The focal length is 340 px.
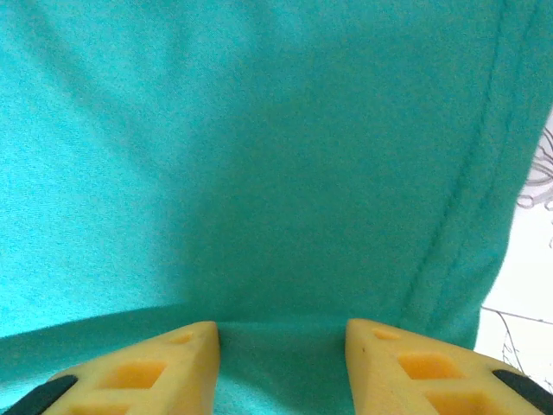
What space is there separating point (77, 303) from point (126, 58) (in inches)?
2.76

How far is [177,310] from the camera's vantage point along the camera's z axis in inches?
3.83

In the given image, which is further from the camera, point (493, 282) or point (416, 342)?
point (493, 282)

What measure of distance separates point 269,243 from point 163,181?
0.034 metres

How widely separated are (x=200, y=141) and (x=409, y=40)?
6.3 centimetres

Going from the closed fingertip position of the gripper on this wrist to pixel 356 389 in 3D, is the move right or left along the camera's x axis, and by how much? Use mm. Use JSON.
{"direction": "right", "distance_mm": 18}

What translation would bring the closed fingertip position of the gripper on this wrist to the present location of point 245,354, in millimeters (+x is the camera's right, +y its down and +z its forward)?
(-11, 7, 4)

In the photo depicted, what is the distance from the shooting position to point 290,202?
0.314 feet

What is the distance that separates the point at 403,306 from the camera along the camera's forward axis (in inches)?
3.95

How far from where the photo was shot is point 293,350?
0.098m

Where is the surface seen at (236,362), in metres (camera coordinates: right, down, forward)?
(-0.012, 0.045, 0.097)

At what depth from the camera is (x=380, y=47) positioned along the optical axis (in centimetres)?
9.0

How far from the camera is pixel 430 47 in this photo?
0.091 meters

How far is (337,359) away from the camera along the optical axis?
9.9cm

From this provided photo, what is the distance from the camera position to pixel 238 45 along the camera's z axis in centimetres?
8.9

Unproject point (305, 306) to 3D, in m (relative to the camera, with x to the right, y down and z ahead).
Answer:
(0.008, 0.029, 0.099)

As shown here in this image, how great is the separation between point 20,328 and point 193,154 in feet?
0.233

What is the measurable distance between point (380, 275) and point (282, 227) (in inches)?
1.26

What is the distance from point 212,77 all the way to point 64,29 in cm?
4.0

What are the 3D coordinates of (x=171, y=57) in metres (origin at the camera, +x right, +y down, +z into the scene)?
(-0.029, -0.040, 0.090)

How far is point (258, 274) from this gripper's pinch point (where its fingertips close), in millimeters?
18

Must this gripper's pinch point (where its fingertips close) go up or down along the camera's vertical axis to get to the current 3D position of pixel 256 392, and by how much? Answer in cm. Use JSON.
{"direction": "down", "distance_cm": 1.9}

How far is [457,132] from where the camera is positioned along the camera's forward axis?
9.5cm

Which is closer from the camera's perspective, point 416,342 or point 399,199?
point 416,342
